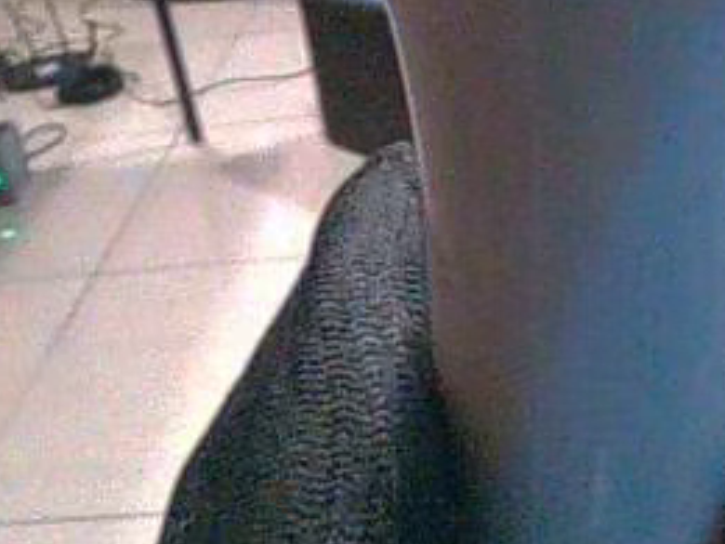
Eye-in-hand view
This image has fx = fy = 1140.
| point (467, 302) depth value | 6.0cm. |
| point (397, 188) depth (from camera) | 7.5cm. |
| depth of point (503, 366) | 6.1cm. |
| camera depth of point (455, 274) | 6.0cm. |
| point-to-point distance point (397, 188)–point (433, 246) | 1.4cm. |
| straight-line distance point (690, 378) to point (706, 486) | 0.8cm. |
